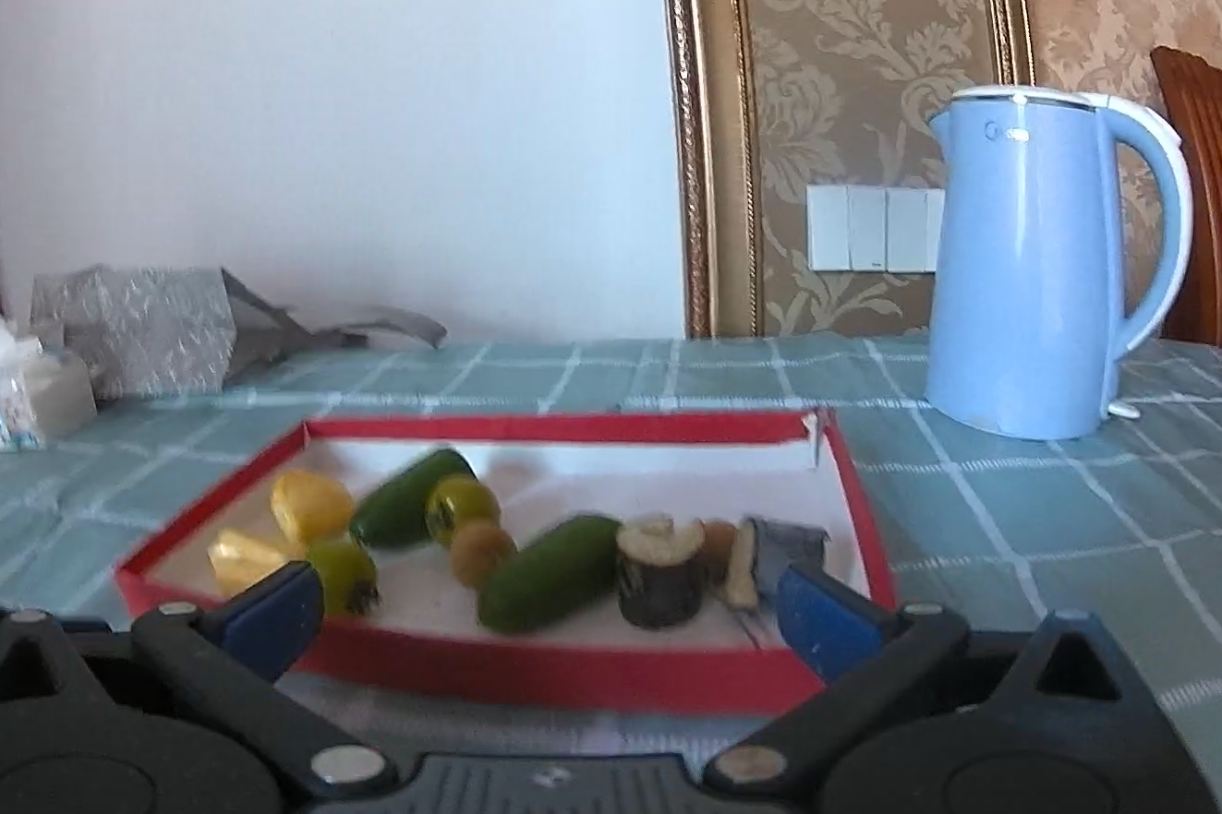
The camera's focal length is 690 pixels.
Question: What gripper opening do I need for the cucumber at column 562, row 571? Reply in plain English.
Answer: Edge to edge, the cucumber at column 562, row 571 spans 0.033 m.

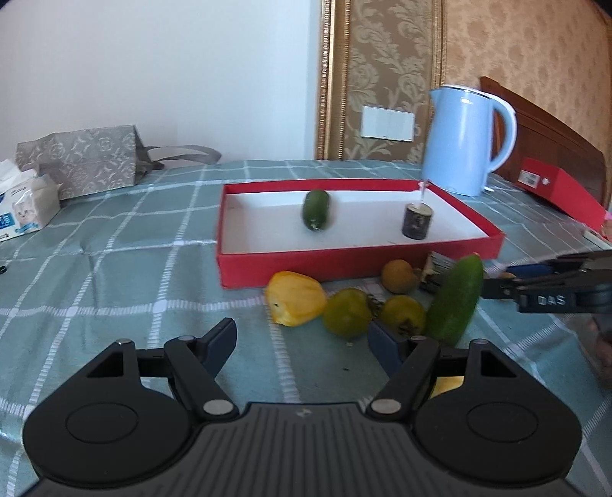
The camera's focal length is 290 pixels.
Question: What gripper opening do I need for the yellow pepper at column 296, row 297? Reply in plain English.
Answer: Edge to edge, the yellow pepper at column 296, row 297 spans 0.040 m.

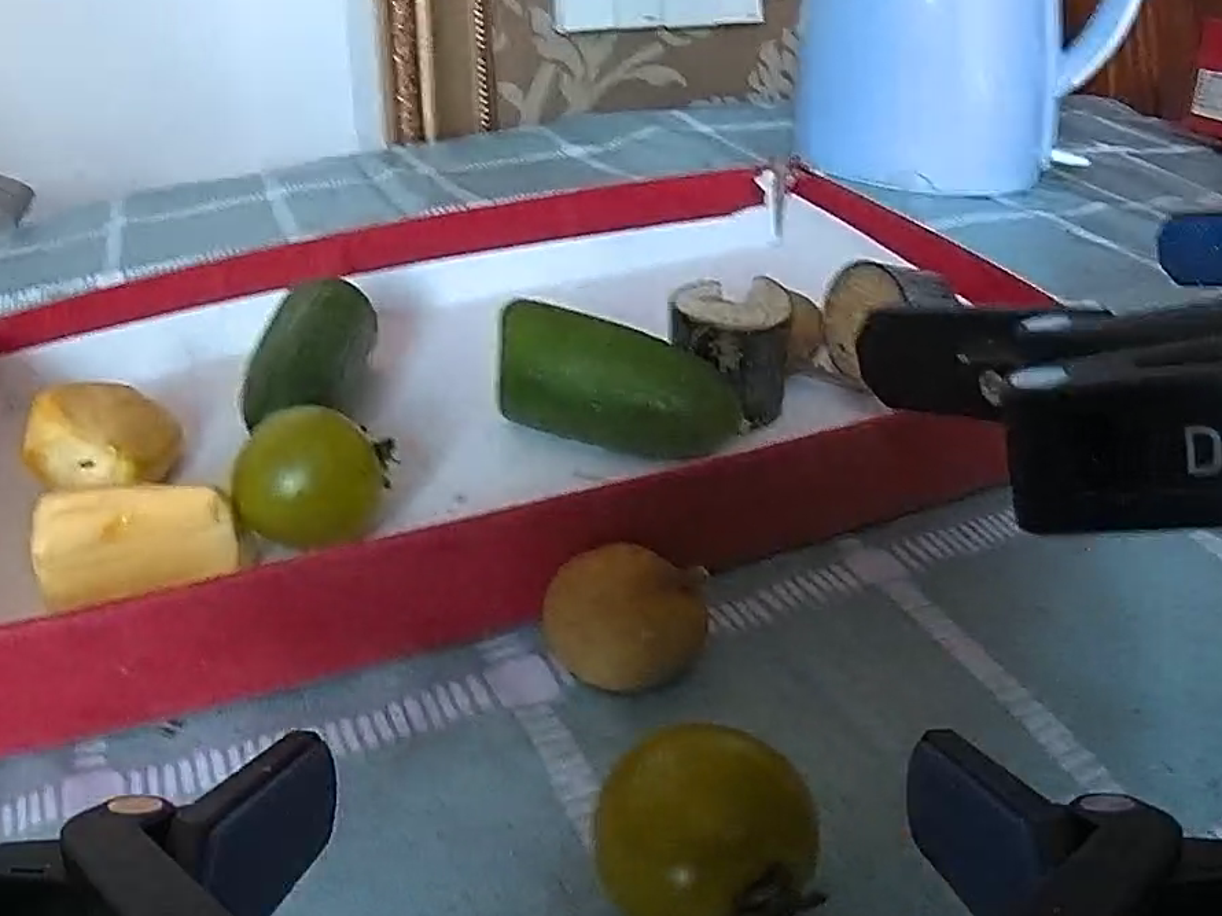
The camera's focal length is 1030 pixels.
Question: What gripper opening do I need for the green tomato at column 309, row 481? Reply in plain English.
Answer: Edge to edge, the green tomato at column 309, row 481 spans 0.035 m.

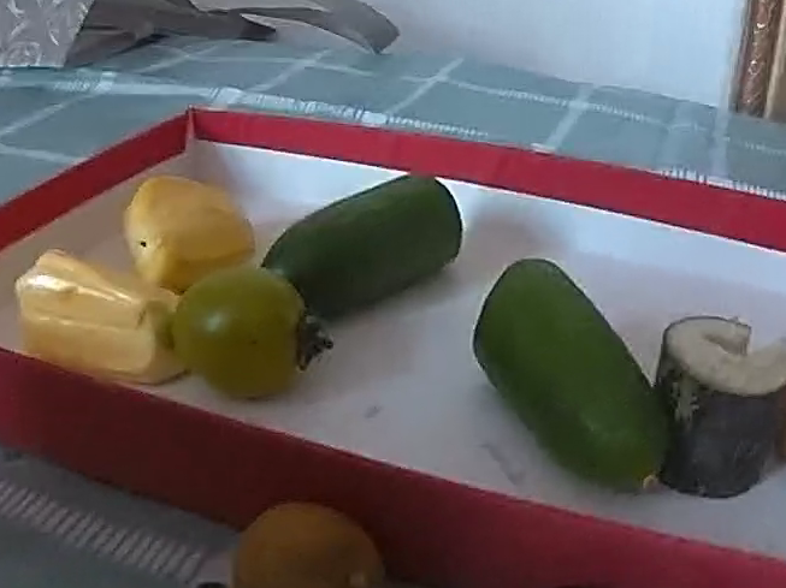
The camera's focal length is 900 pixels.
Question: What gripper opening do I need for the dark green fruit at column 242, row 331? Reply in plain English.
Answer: Edge to edge, the dark green fruit at column 242, row 331 spans 0.036 m.

